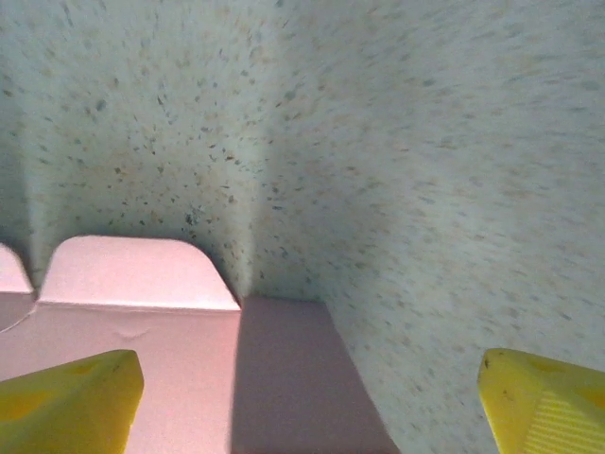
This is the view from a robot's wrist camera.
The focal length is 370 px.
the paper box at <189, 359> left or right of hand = left
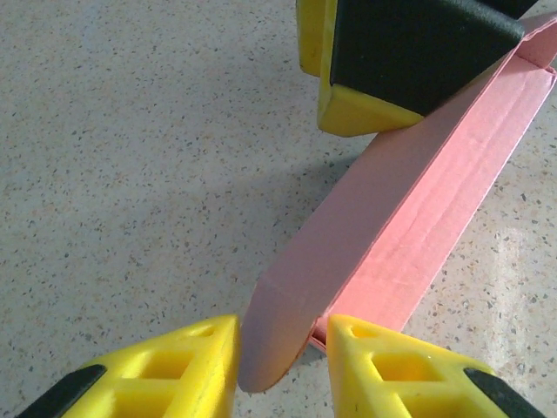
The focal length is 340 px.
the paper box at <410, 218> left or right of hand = right
